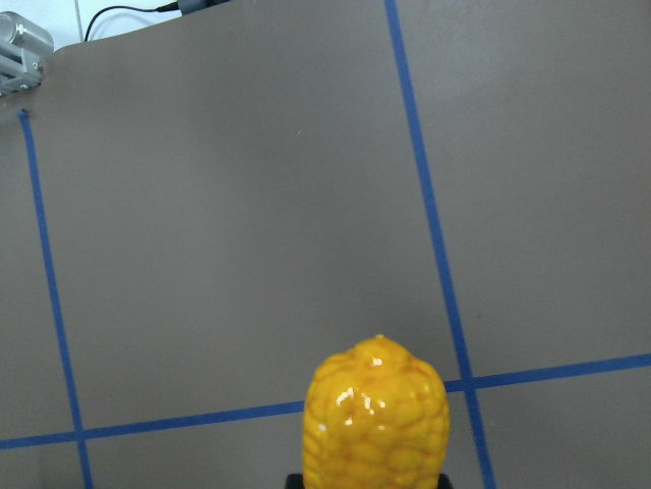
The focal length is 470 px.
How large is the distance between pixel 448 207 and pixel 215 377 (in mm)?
273

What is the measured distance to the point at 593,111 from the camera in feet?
1.296

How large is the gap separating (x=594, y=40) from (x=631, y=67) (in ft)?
0.124

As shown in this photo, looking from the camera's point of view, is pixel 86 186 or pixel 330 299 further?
pixel 86 186

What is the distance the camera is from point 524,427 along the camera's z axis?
40.0cm

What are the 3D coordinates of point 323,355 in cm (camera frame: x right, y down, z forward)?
(-0.2, 10.4, 43.5)

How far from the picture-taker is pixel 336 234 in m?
0.436

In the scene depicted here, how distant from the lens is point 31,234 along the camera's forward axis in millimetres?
499

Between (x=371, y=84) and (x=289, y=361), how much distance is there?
0.269 meters

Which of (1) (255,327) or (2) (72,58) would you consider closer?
(1) (255,327)

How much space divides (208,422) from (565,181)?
0.394 metres

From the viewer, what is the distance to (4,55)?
0.470 metres

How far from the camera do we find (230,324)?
45.3 cm

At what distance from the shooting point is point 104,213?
0.483 metres

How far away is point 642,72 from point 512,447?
33.4 cm

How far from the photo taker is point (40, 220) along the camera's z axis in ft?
1.632

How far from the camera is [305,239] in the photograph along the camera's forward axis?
0.441 m

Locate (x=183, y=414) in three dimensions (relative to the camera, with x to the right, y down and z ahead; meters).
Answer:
(-0.140, 0.168, 0.461)

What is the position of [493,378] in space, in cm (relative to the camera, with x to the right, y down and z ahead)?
(14.5, 11.7, 40.6)

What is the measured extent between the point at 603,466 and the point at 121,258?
479 millimetres

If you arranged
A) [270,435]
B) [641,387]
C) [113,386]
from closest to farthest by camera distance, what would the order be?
[641,387] → [270,435] → [113,386]

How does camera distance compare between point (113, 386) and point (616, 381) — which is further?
point (113, 386)

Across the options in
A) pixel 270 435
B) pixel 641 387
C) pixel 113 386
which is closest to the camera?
pixel 641 387
